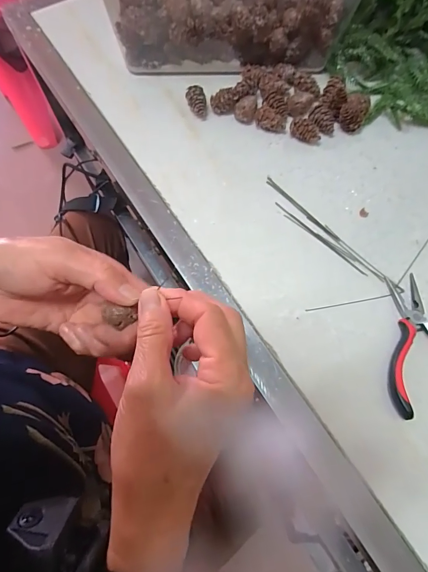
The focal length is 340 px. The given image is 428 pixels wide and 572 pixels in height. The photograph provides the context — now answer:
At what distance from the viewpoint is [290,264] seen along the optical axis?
0.340 meters

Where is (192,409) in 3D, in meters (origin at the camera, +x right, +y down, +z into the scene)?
(-0.010, 0.061, 0.169)

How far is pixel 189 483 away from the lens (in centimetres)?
16.5

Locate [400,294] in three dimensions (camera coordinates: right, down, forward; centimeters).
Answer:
(18.1, 0.8, 33.0)

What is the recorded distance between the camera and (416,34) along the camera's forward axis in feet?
1.334

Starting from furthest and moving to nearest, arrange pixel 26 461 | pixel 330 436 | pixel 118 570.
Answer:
pixel 330 436, pixel 26 461, pixel 118 570

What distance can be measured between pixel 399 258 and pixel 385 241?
2.3cm

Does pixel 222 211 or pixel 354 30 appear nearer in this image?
pixel 222 211

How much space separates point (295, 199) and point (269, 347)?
0.162 meters

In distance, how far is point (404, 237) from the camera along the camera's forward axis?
353 millimetres

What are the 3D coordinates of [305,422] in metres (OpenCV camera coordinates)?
(0.077, 0.115, 0.288)

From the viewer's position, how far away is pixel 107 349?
22.6cm

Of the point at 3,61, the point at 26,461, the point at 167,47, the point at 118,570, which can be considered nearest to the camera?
the point at 118,570

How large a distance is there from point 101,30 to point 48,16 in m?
0.072

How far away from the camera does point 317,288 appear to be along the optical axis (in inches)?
13.03

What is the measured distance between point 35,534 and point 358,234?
1.139 feet

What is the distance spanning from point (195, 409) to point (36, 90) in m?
1.242

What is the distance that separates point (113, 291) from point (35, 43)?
16.40 inches

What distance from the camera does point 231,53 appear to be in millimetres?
403

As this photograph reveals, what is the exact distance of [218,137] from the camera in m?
0.396

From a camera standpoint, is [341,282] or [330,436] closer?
[330,436]

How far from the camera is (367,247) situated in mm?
348

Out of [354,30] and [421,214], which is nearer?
[421,214]
